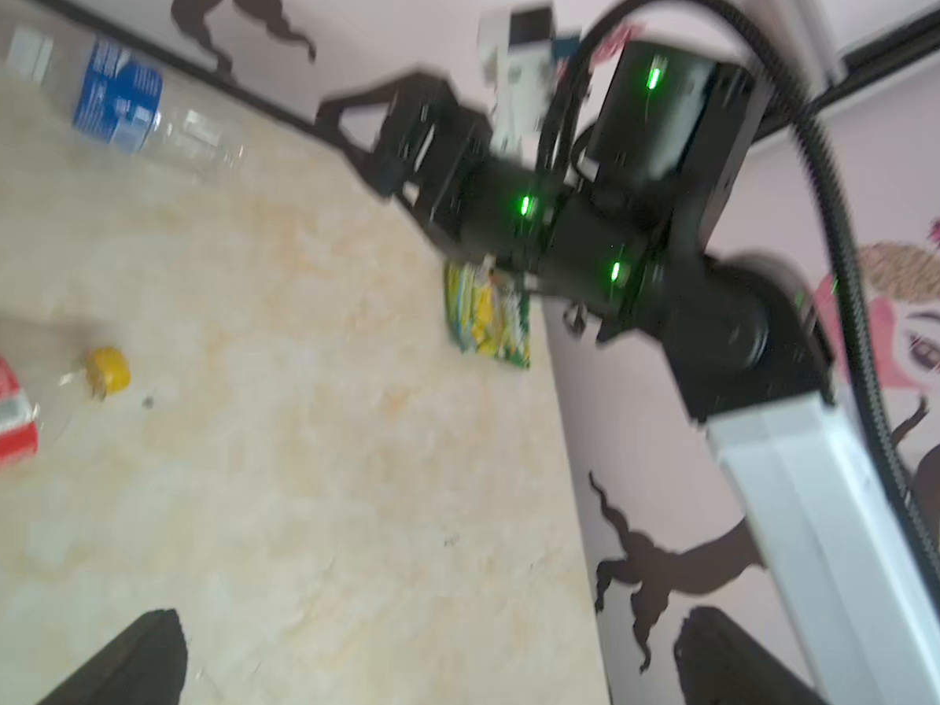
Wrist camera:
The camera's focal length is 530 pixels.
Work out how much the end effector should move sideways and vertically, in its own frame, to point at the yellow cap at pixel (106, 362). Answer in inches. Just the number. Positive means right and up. -7.9, -2.9
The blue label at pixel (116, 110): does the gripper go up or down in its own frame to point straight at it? up
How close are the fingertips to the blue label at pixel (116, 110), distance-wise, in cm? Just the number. 41.8
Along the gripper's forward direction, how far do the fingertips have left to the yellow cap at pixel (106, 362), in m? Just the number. 0.236
